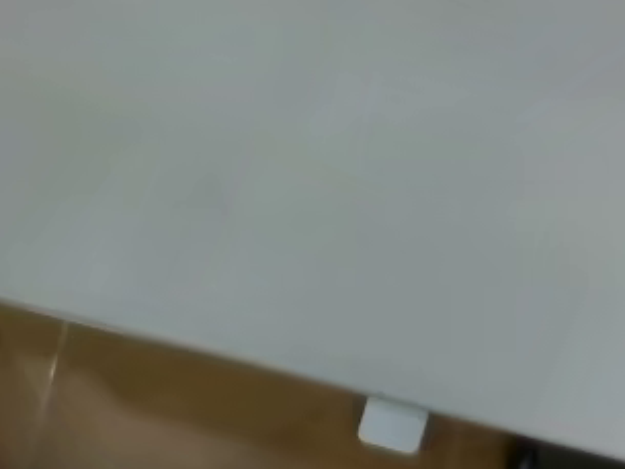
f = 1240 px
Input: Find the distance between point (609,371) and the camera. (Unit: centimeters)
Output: 44.6 cm from the camera.
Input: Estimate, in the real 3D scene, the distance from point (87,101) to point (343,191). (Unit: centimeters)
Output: Roughly 9.7 cm in a straight line.
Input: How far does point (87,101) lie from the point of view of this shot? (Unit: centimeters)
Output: Roughly 44.3 cm.
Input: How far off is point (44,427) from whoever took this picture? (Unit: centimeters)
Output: It's about 56.7 cm away.
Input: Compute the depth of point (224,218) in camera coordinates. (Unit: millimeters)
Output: Roughly 441 mm.
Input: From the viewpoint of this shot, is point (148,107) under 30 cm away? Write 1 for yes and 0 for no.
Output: 0
